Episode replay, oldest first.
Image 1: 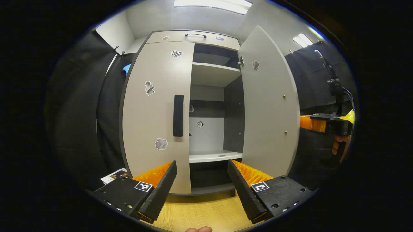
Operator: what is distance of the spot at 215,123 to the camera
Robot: approximately 0.705 metres
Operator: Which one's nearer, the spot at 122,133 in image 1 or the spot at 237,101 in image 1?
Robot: the spot at 122,133 in image 1
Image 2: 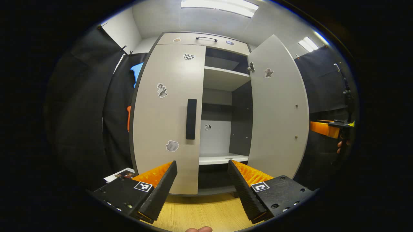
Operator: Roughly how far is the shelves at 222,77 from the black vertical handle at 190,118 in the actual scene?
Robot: approximately 0.302 metres
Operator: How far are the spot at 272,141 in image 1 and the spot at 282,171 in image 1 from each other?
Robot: approximately 0.111 metres
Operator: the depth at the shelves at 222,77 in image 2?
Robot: approximately 0.467 metres
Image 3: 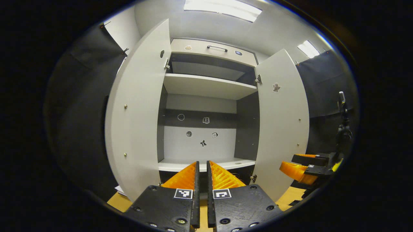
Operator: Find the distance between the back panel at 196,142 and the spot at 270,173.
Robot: approximately 0.510 metres
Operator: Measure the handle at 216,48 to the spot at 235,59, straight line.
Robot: approximately 0.121 metres
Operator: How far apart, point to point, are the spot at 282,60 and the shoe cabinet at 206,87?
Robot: approximately 0.392 metres
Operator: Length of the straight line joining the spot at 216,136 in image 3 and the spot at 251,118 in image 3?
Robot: approximately 0.286 metres
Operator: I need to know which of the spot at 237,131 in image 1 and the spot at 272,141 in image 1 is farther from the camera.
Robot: the spot at 237,131 in image 1
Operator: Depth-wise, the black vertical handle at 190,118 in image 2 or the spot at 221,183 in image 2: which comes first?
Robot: the black vertical handle at 190,118 in image 2
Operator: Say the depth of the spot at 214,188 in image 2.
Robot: approximately 0.495 metres
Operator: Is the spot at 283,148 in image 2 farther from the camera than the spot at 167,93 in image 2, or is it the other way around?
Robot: the spot at 167,93 in image 2
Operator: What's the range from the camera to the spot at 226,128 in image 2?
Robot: approximately 0.718 metres
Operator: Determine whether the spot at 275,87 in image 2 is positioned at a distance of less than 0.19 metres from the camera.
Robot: no
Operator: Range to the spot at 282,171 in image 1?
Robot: approximately 0.188 metres
